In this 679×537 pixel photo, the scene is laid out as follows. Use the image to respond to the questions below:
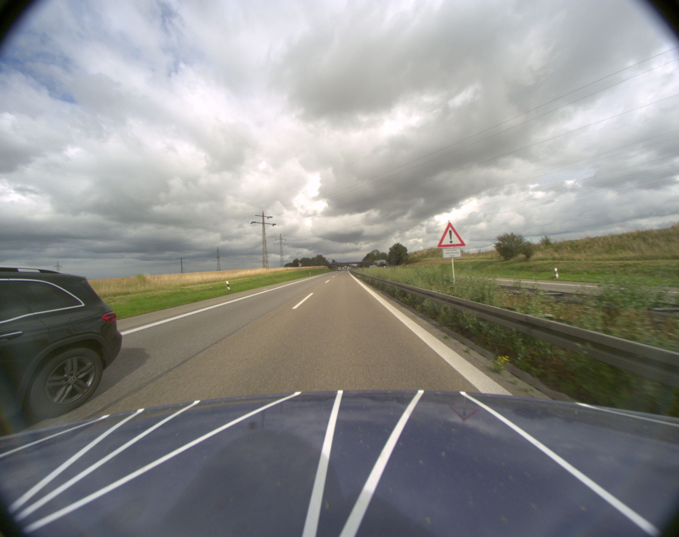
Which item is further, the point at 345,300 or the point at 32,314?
the point at 345,300

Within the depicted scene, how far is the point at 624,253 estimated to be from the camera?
2133 cm

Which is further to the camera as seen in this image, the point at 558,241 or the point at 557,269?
the point at 558,241

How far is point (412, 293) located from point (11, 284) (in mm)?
9118

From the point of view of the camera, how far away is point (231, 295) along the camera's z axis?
1731cm

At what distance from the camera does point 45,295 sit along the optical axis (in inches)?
107

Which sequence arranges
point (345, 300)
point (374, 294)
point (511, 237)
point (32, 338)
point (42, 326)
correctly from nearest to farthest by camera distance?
1. point (32, 338)
2. point (42, 326)
3. point (345, 300)
4. point (374, 294)
5. point (511, 237)

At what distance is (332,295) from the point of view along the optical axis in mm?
14783

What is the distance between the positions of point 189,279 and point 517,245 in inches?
1447

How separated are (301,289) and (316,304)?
8.46 meters

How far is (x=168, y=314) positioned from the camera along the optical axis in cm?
1014

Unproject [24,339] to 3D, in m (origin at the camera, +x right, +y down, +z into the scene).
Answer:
(-3.16, 0.68, 2.38)

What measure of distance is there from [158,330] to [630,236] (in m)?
37.1

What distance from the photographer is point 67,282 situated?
3.05 metres

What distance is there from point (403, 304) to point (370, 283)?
10667 millimetres

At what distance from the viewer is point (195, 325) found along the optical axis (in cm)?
770

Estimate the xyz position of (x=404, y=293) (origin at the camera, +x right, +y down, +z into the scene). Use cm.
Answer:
(274, 96, 1024)

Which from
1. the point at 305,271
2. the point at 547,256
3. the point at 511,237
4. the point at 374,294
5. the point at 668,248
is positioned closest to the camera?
the point at 374,294

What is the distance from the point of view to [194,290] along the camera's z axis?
19.4 m

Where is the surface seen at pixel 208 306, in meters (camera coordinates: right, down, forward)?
(-6.63, 1.76, 11.95)

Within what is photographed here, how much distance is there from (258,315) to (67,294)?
19.8 ft

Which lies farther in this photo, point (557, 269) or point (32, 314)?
point (557, 269)

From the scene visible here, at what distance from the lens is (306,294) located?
15746mm
